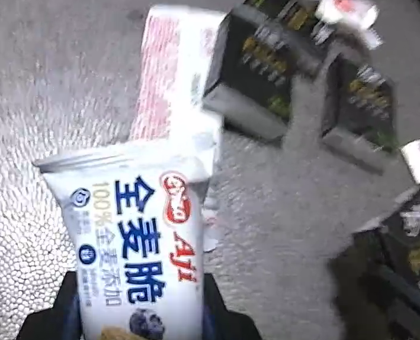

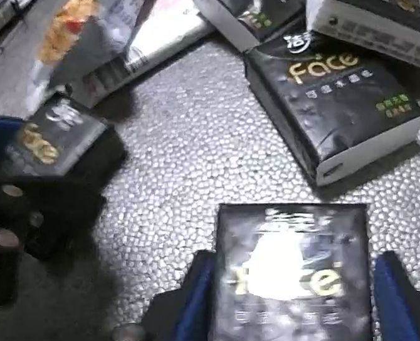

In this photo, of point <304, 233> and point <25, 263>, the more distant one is point <25, 263>.
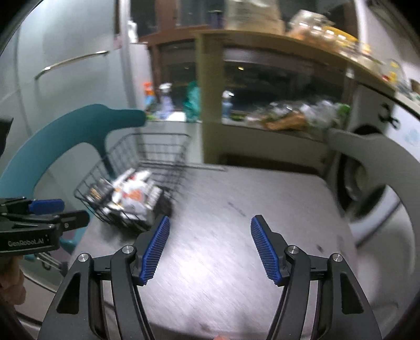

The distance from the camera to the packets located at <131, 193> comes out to 23.8 centimetres.
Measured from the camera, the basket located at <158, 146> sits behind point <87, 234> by 83.0 centimetres.
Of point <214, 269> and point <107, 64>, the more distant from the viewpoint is point <107, 64>.
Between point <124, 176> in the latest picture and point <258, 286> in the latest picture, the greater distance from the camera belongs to point <124, 176> in the latest picture.
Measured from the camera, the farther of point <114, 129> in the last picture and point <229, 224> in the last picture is point <114, 129> in the last picture.
